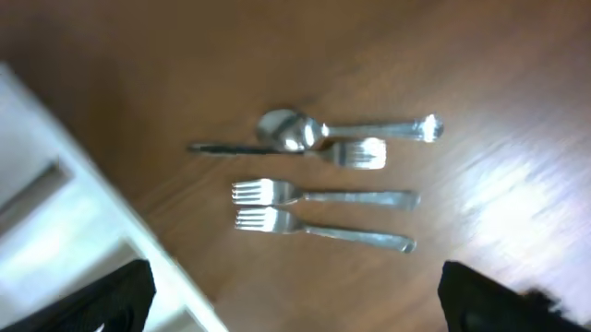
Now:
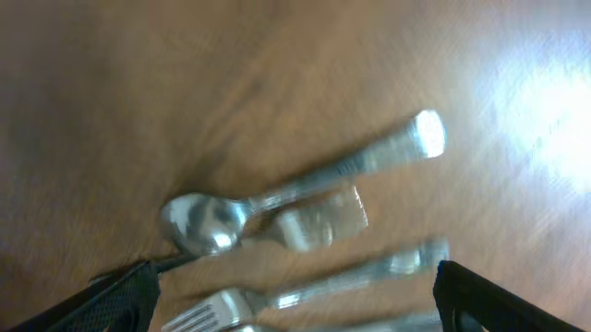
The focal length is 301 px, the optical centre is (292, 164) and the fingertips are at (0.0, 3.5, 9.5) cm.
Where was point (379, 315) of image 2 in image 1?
[365, 228]
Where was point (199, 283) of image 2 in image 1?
[261, 170]
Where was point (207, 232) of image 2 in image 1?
[285, 138]
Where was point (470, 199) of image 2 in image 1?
[441, 173]
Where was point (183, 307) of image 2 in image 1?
[244, 180]
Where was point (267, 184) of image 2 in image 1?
[335, 123]
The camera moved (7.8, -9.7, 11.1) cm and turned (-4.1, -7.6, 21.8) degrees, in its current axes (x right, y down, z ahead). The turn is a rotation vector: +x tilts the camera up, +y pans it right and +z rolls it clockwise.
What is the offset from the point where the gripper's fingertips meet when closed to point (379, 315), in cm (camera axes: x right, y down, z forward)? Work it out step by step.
Match in image 1: (365, 228)
Lens distortion: small
Corrected for the turn = (365, 228) rotated by (4.1, 7.6, -21.8) degrees = (423, 168)
Disparity in y = 168 - 315 = -147 px
Pixels from centre = 168 - 164 = 4 px
Depth = (focal length · move down - pixels from centre · move ahead) / disparity = (301 · (-9.7) - 4 · 11.1) / (-147) = (-2919.7 - 44.4) / (-147) = -2964.1 / (-147) = 20.2 cm
Right of the camera = (x - centre x) · depth / focal length = (379 - 292) · 20.2 / 301 = 5.8 cm
Down from the camera = (y - centre y) · depth / focal length = (315 - 164) · 20.2 / 301 = 10.1 cm
Offset = (right, down, depth) - fingertips = (5.8, 10.1, 20.2) - (0.0, 3.5, 9.5) = (5.8, 6.6, 10.7) cm
Would closing now pinch that exact spot? no
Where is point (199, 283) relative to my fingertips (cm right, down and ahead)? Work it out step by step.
Match in image 1: (261, 170)
Lens distortion: small
Corrected for the turn = (261, 170) rotated by (4.1, 7.6, -21.8) degrees = (300, 152)
Disparity in y = 152 - 283 = -131 px
Pixels from centre = 152 - 164 = -12 px
Depth = (focal length · move down - pixels from centre · move ahead) / disparity = (301 · (-9.7) - (-12) · 11.1) / (-131) = (-2919.7 - (-133.2)) / (-131) = -2786.5 / (-131) = 21.3 cm
Right of the camera = (x - centre x) · depth / focal length = (199 - 292) · 21.3 / 301 = -6.6 cm
Down from the camera = (y - centre y) · depth / focal length = (283 - 164) · 21.3 / 301 = 8.4 cm
Offset = (right, down, depth) - fingertips = (-6.6, 8.4, 21.3) - (0.0, 3.5, 9.5) = (-6.6, 4.9, 11.8) cm
Would closing now pinch that exact spot? no
